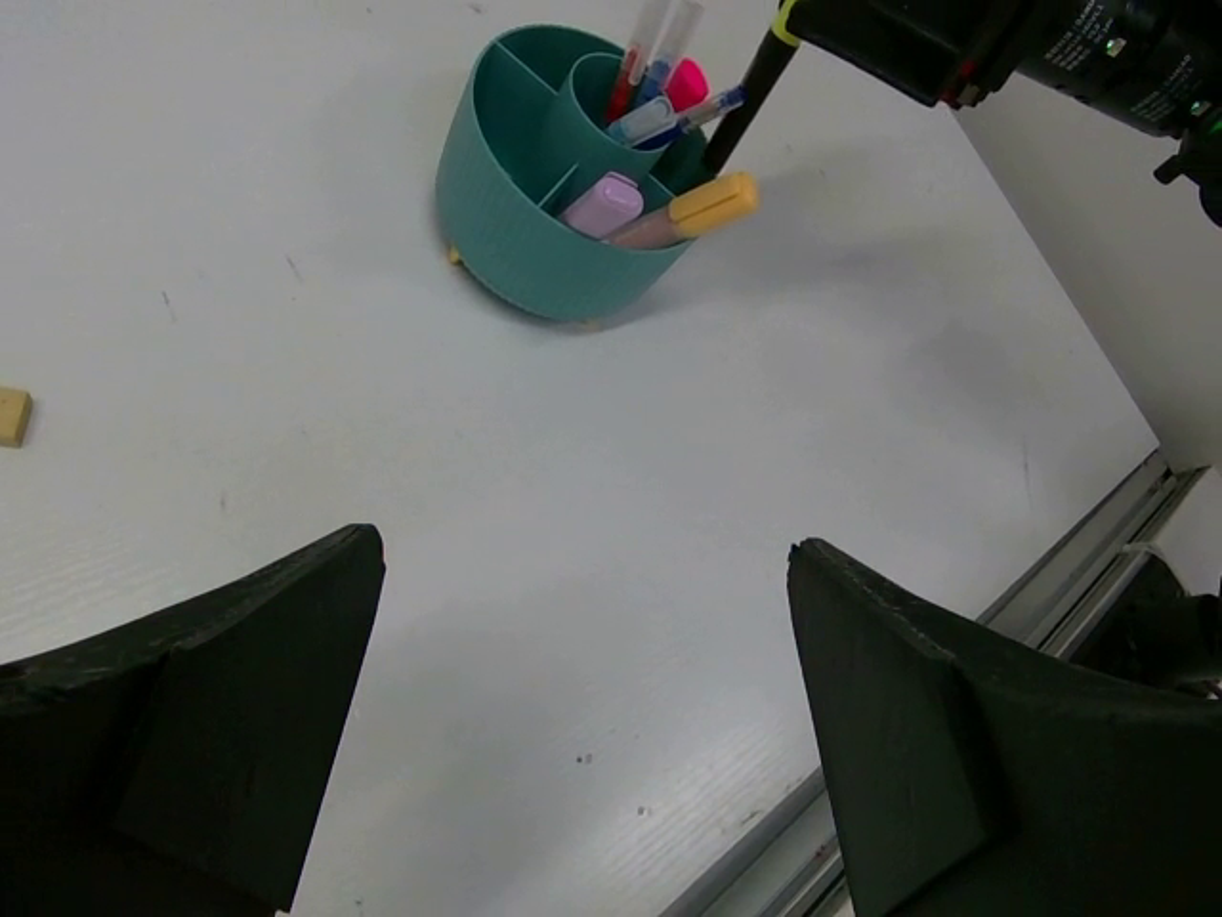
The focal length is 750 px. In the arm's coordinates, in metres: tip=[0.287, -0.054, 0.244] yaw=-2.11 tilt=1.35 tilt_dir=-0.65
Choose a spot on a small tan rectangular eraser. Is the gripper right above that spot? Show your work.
Small tan rectangular eraser: at (14, 402)
Spot straight below the gripper: (374, 697)
Gap right in the image: about -0.164 m
Gap up in the image: about 0.105 m
Image right, in the arm's axes = (cos(yaw), sin(yaw)) = (cos(-2.11), sin(-2.11)) = (-0.513, -0.858)
Image up, in the arm's axes = (-sin(yaw), cos(yaw)) = (0.858, -0.513)
Move = gap right * image right + gap up * image up = -0.164 * (-0.513, -0.858) + 0.105 * (0.858, -0.513) = (0.174, 0.087) m
Target = tip + move = (0.287, -0.054) + (0.174, 0.087) = (0.461, 0.033) m
Length of the move = sqrt(0.174^2 + 0.087^2) = 0.195 m
Lined up (within 0.02 m)? 0.195 >= 0.02, so no
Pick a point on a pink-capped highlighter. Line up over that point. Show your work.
Pink-capped highlighter: at (613, 201)
Spot straight below the gripper: (374, 697)
Gap right in the image: about 0.053 m
Gap up in the image: about 0.198 m
Image right, in the arm's axes = (cos(yaw), sin(yaw)) = (cos(-2.11), sin(-2.11)) = (-0.513, -0.858)
Image up, in the arm's axes = (-sin(yaw), cos(yaw)) = (0.858, -0.513)
Move = gap right * image right + gap up * image up = 0.053 * (-0.513, -0.858) + 0.198 * (0.858, -0.513) = (0.143, -0.147) m
Target = tip + move = (0.287, -0.054) + (0.143, -0.147) = (0.430, -0.201) m
Length of the move = sqrt(0.143^2 + (-0.147)^2) = 0.205 m
Lined up already (within 0.02 m)? 0.205 >= 0.02, so no
